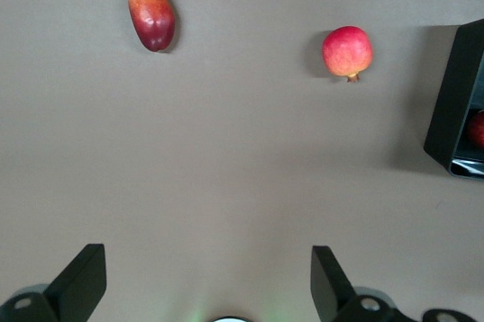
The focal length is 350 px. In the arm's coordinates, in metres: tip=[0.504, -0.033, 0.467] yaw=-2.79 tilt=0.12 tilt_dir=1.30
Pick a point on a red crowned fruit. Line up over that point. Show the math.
Red crowned fruit: pixel (346, 49)
Spot straight below the gripper: (242, 118)
Offset right in the image: about 0.159 m
Offset up in the image: about 0.114 m
Image right, in the arm's axes = (cos(yaw), sin(yaw)) = (cos(-2.79), sin(-2.79)) = (-0.939, -0.344)
Image up, in the arm's axes = (-sin(yaw), cos(yaw)) = (0.344, -0.939)
Move = offset right * image right + offset up * image up = 0.159 * (-0.939, -0.344) + 0.114 * (0.344, -0.939) = (-0.110, -0.162) m
Goal = tip + move = (0.504, -0.033) + (-0.110, -0.162) = (0.394, -0.195) m
Distance to move = sqrt((-0.110)^2 + (-0.162)^2) = 0.196 m
Lined up already (within 0.02 m)? 0.196 >= 0.02, so no
